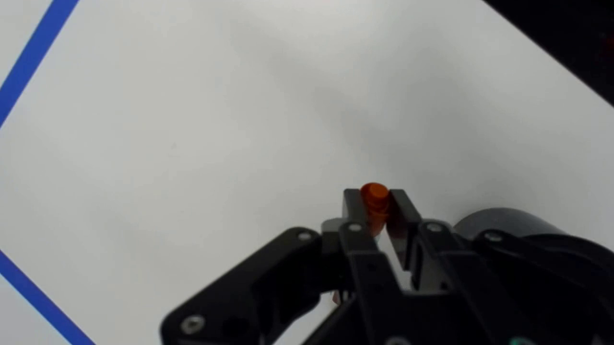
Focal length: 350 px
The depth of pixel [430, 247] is 114 mm.
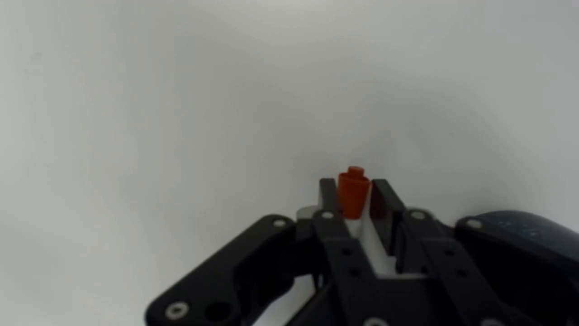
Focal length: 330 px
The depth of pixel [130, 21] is 187 mm.
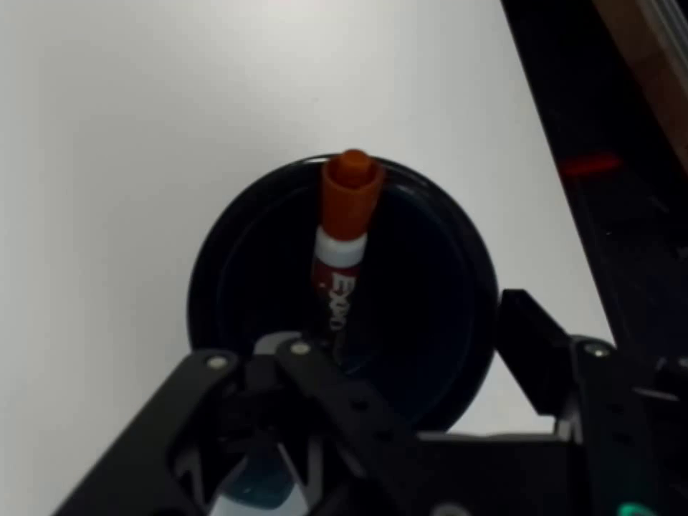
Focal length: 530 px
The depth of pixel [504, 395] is 279 mm.
